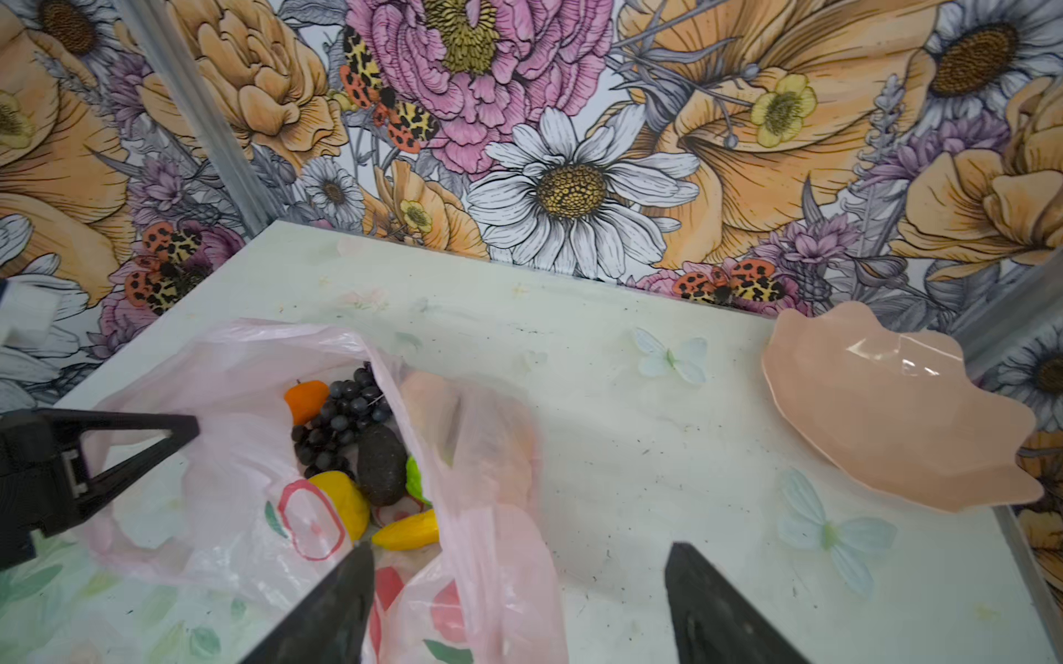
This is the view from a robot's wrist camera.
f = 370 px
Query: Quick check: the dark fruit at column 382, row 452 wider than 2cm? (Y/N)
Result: Y
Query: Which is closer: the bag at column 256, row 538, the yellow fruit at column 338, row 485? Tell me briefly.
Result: Going with the bag.
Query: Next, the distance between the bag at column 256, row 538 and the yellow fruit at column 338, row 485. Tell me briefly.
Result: Close to 9.2cm.
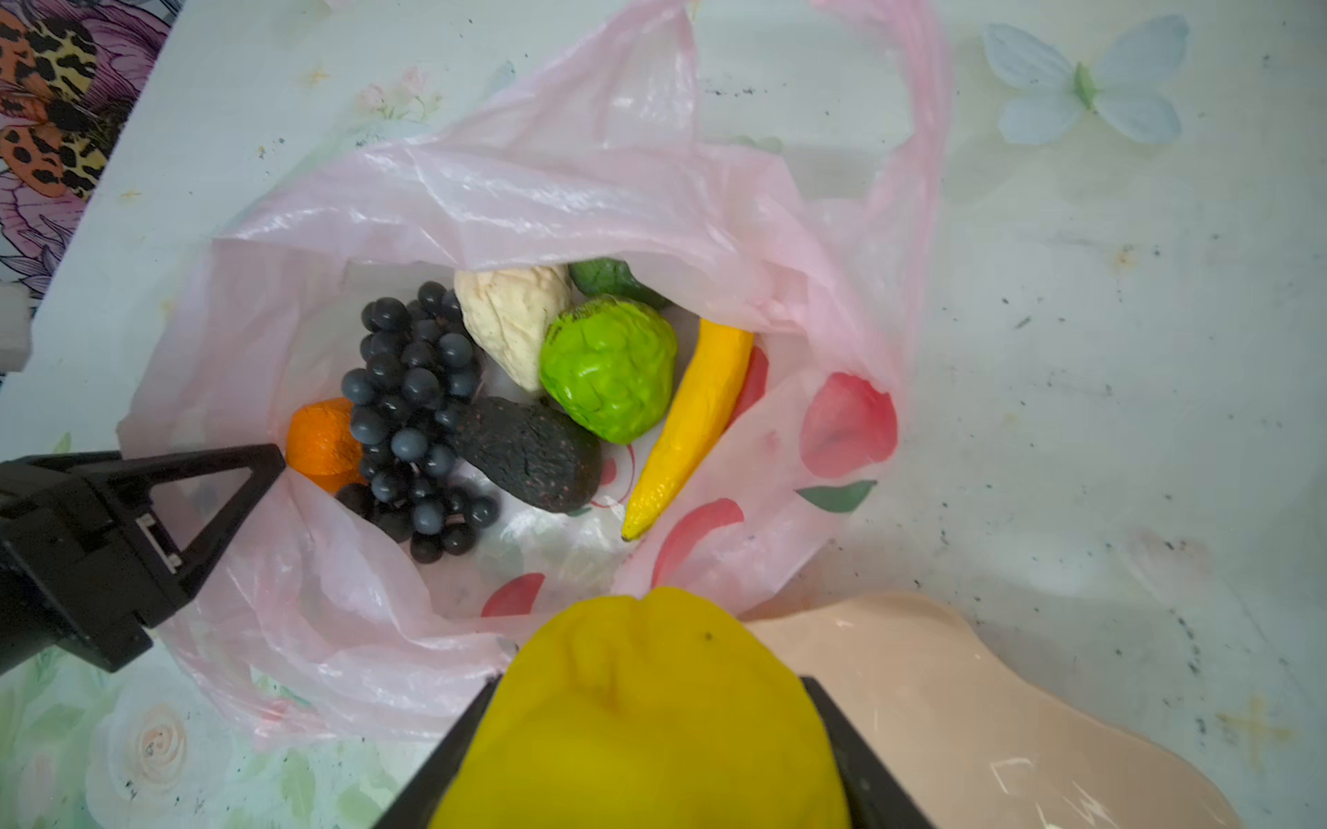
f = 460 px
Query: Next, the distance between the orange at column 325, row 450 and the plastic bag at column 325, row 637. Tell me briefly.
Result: Close to 9.6cm.
